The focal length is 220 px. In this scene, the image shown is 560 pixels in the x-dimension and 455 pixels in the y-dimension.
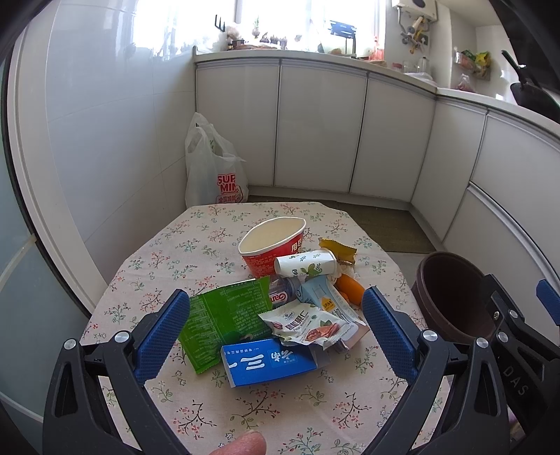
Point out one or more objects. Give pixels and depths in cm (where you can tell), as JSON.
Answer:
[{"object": "red paper bowl", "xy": [271, 241]}, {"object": "snack wrapper", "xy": [308, 323], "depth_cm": 26.8}, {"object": "green packet", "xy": [224, 319], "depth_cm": 26.2}, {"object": "white plastic shopping bag", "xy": [213, 168], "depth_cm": 86.5}, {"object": "blue carton", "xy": [269, 362], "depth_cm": 22.5}, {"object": "floral table", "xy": [182, 252], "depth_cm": 44.0}]

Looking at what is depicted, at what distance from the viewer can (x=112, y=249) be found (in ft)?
1.602

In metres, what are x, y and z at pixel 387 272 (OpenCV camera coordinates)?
(0.241, 0.089, 0.416)

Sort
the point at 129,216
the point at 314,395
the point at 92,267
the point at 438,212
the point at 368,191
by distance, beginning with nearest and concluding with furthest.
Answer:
1. the point at 314,395
2. the point at 92,267
3. the point at 129,216
4. the point at 438,212
5. the point at 368,191

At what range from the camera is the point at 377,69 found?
70.7 cm

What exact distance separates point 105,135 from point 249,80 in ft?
2.254

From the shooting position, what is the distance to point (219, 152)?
90.6 centimetres

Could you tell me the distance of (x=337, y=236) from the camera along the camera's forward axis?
51.2 centimetres

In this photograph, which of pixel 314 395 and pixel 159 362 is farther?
pixel 314 395

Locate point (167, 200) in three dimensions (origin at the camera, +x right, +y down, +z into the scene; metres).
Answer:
(-0.441, -0.126, 0.789)

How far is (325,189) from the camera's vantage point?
1.131 meters

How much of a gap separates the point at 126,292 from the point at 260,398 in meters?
0.310

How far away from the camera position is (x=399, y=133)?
0.889 meters

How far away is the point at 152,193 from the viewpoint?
0.684 metres

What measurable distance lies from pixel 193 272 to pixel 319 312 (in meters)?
0.253

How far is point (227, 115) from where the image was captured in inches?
35.89

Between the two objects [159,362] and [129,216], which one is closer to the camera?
[159,362]

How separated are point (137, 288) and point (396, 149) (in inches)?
47.52
